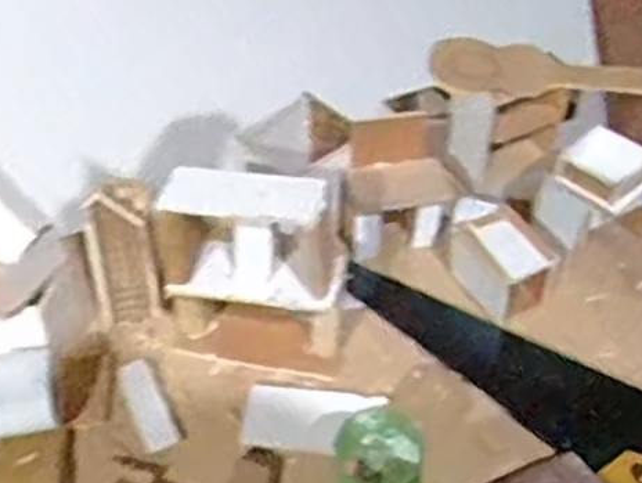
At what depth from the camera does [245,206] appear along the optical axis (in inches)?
24.44

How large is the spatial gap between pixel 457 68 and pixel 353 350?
0.264 metres

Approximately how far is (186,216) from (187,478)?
0.587 feet

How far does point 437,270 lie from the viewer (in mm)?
782

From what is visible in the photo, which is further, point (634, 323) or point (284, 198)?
point (634, 323)

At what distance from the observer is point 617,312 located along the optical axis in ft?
2.394

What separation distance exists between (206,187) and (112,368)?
0.170 metres

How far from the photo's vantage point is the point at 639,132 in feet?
2.894

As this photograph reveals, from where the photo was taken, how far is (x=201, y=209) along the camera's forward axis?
2.052 ft

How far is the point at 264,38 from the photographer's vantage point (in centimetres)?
146.8

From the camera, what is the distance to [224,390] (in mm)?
685

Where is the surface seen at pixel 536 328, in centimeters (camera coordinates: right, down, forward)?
(17.1, 6.9, 71.3)

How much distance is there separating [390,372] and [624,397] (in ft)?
0.598

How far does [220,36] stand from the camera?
4.700 feet

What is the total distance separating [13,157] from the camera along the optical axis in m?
1.194

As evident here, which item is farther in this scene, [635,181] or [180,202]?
[635,181]

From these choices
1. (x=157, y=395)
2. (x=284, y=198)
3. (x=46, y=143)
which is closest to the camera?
(x=284, y=198)

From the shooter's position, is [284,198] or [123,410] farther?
[123,410]

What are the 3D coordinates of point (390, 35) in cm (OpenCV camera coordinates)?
(12.0, -35.2, 156.4)

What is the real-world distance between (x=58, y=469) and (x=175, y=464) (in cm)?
8.0

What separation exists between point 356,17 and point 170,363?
3.009 ft

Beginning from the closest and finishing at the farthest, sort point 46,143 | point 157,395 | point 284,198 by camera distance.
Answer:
point 284,198
point 157,395
point 46,143

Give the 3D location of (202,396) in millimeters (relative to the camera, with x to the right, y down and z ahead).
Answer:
(-87, 115, 679)
